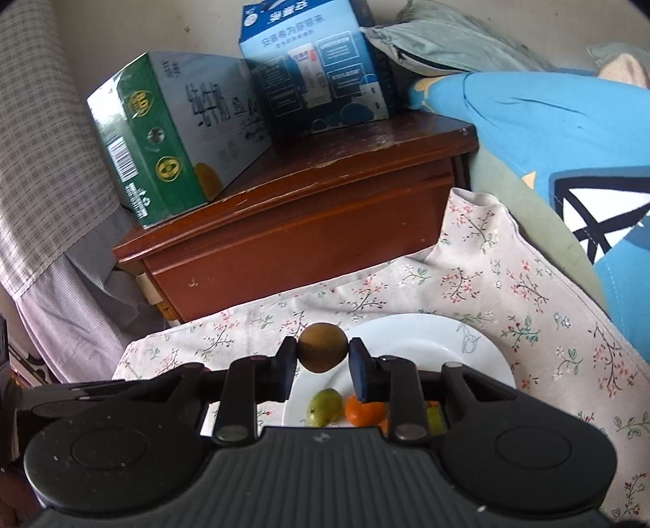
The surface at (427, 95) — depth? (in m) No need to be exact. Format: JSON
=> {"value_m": 0.38}
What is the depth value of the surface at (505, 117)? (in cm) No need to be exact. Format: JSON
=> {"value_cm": 21}
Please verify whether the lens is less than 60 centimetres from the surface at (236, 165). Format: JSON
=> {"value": true}
